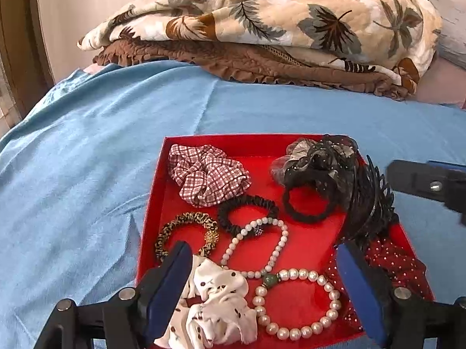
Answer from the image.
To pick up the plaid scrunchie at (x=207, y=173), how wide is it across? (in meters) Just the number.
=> 0.084
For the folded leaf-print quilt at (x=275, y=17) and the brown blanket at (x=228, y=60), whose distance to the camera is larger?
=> brown blanket
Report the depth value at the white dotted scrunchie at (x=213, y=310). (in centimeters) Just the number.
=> 12.4
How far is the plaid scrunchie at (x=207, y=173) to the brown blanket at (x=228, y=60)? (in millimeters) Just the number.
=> 358
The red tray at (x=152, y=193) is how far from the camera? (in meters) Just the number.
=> 0.207
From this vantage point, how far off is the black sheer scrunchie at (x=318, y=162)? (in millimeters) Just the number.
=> 238
